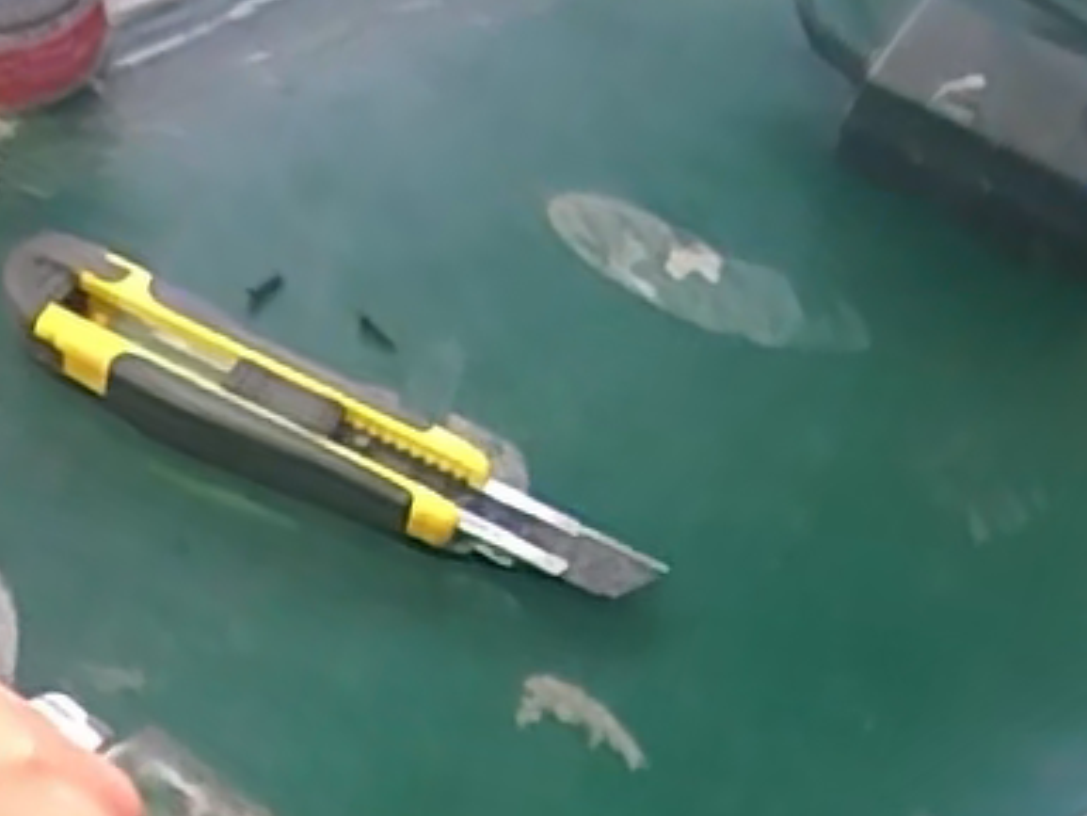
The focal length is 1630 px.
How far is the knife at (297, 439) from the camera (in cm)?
42.7
